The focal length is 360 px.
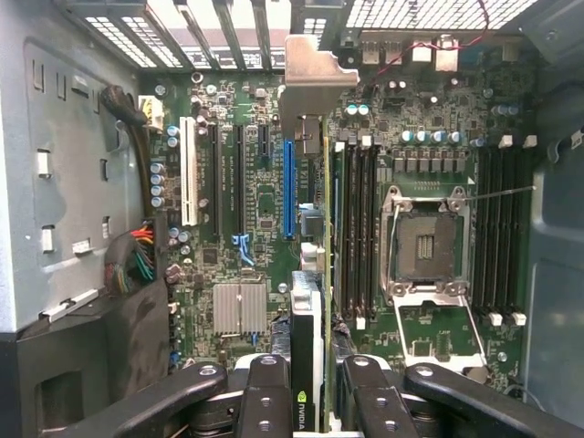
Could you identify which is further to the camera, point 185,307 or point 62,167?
point 185,307

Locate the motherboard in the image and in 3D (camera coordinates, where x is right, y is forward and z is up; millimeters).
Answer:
(247,182), at (-36, 300, 34)

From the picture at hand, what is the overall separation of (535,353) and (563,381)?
3.2 cm

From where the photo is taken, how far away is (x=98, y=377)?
0.189m

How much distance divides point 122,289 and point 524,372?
33.9 cm

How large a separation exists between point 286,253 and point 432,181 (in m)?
0.138

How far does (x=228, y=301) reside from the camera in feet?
0.996

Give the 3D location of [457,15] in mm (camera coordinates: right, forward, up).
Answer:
(111, 237, 138)

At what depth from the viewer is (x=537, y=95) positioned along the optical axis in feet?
0.966

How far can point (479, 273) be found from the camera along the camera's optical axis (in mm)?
308

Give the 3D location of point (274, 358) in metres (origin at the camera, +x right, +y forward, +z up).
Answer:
(-0.005, 0.111, -0.042)

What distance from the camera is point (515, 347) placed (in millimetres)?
317

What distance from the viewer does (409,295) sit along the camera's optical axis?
30.2cm

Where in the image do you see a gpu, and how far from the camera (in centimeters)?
(306, 319), 12.4 centimeters

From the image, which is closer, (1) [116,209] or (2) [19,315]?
(2) [19,315]

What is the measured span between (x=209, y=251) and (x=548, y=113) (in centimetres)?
29.8

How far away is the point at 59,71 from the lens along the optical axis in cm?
19.2

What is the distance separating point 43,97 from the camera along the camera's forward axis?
179 mm

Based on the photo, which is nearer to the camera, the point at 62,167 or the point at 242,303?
the point at 62,167
